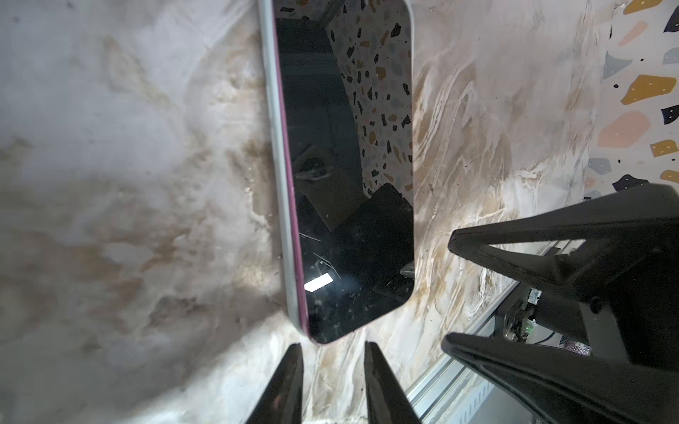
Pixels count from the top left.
Question: Is the pale phone case located at (278, 140) farther from the camera than the point at (564, 41)? Return a boolean.
Answer: False

Question: Is the point at (312, 72) farther from the camera than the point at (460, 20)? Return a boolean.
Answer: False

Question: Is the point at (456, 238) farther from the camera than the point at (201, 354)? Return a boolean.
Answer: True

Question: Is the point at (90, 62) farther from the camera than the point at (284, 53)? Return a boolean.
Answer: False

Question: Any idea how far the pale phone case located at (278, 140) is from the point at (201, 354)? Give it in mm.
Answer: That's roughly 88 mm.

Question: Could you work out the distance between the point at (456, 238) and the point at (312, 72)? Give it in mm.
Answer: Looks like 105 mm.

